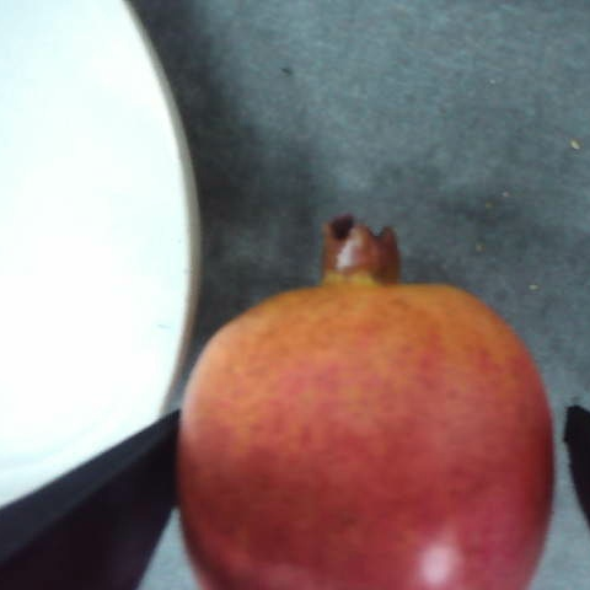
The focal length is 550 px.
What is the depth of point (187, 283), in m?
0.140
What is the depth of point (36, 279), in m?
0.165
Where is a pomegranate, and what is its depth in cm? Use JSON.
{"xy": [365, 430], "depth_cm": 8.2}
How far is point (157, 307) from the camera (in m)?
0.153
